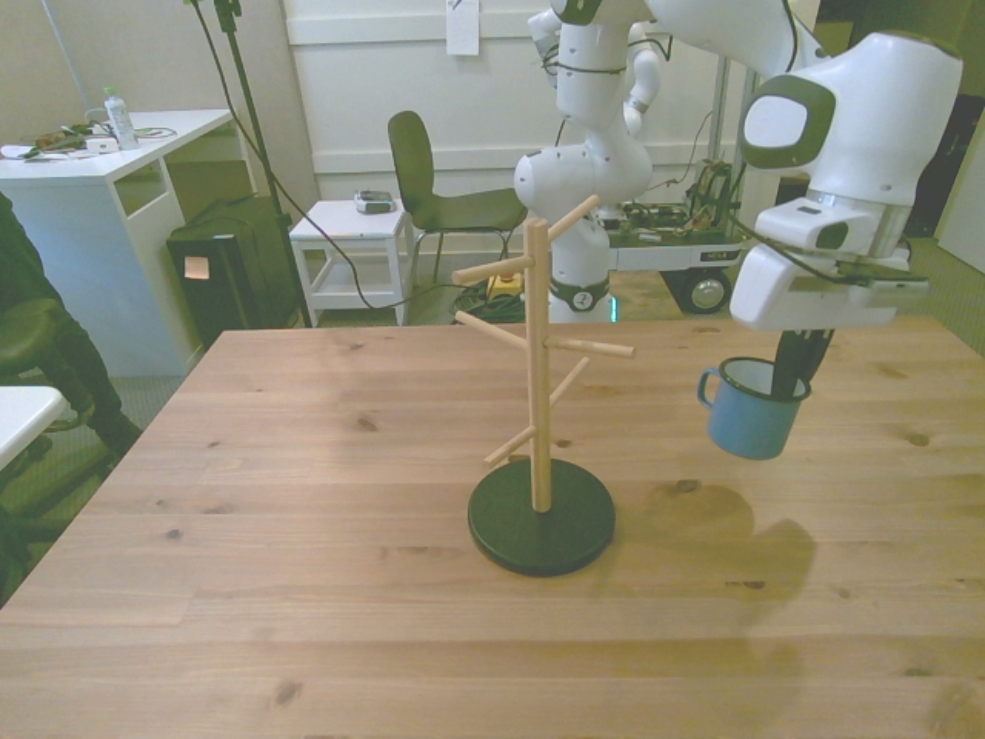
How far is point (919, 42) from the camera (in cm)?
47.4
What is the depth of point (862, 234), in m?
0.517
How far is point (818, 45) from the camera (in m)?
0.650
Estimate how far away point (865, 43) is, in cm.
50.1
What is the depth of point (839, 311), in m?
0.580
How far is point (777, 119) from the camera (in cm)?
55.3
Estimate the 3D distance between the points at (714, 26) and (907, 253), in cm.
32.3
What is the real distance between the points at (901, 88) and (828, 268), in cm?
15.0
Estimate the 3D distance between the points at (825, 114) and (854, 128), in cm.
3.0
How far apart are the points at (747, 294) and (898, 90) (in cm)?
19.4
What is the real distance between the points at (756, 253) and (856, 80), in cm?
15.8
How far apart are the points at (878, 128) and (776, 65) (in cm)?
23.8
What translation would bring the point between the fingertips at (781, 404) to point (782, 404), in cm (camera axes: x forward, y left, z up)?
-1.3, 0.4, 0.1
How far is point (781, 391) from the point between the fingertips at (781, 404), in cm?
2.1
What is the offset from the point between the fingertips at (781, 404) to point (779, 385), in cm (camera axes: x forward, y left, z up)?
-1.4, 0.8, 2.0
